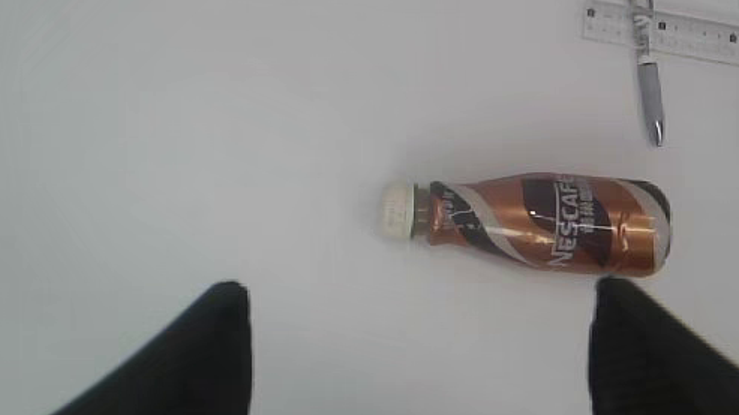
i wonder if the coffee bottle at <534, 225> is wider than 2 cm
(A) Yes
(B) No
A
